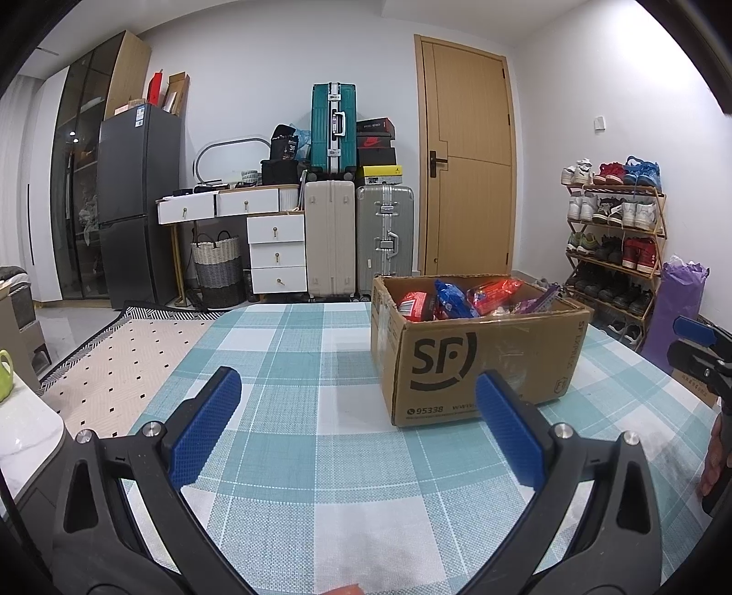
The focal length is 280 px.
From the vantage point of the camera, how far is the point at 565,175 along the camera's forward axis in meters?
1.35

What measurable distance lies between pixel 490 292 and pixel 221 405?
0.30 m

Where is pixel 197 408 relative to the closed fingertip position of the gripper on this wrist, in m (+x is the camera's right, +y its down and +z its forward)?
(-0.050, 0.003, -0.059)

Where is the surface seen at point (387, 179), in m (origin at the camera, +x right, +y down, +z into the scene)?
(0.193, -0.700, 1.731)

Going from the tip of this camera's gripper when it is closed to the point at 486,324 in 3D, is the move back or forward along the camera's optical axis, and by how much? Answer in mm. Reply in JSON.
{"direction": "forward", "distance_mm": 72}

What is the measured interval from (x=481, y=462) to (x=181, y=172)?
8.251 feet

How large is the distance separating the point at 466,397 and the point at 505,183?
2.60 m

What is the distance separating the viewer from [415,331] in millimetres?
202

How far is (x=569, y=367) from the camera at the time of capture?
22.2cm

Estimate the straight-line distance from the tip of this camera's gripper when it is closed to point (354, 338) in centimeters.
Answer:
28.8

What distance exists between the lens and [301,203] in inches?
64.45

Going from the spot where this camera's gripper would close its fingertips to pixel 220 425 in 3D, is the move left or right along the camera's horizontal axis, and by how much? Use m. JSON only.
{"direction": "left", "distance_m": 0.048}

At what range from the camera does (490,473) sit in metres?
0.17

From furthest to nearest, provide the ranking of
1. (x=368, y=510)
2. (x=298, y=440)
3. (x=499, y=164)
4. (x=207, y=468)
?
(x=499, y=164) > (x=298, y=440) > (x=207, y=468) > (x=368, y=510)

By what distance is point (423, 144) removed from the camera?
2.04 meters

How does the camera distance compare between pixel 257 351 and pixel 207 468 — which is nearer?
pixel 207 468

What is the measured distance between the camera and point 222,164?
185.3cm

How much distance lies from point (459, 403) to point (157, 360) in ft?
4.58

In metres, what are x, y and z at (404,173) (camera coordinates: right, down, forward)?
(0.368, -0.910, 2.096)

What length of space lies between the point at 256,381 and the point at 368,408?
134 millimetres

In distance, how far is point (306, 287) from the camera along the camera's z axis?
69.46 inches

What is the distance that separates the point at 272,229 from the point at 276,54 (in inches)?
62.37

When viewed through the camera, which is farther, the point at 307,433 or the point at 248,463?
the point at 307,433

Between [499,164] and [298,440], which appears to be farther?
[499,164]

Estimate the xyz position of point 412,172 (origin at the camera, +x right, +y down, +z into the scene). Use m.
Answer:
(0.441, -0.925, 2.103)

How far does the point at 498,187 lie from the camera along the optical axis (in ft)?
7.32

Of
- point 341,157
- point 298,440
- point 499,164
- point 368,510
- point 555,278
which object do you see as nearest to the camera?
point 368,510
